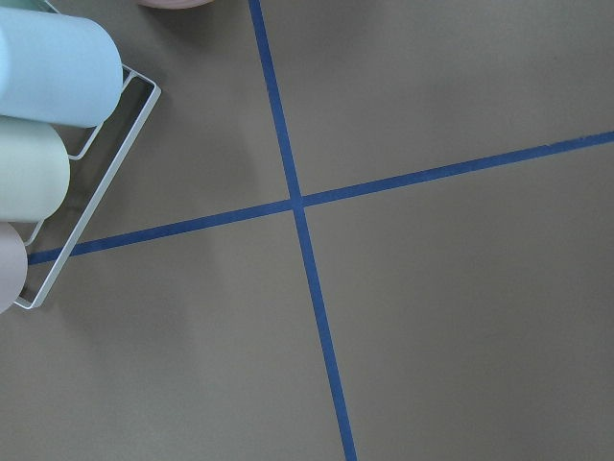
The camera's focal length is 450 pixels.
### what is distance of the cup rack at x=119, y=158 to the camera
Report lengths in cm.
Looks like 39.7 centimetres.

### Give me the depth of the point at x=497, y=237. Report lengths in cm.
About 40.5 centimetres from the camera.

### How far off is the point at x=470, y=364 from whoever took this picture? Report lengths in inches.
Maybe 15.8 inches.

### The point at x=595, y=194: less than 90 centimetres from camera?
Yes

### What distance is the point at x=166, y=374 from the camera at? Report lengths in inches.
Estimated at 15.8 inches.

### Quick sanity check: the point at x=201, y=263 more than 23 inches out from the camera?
No

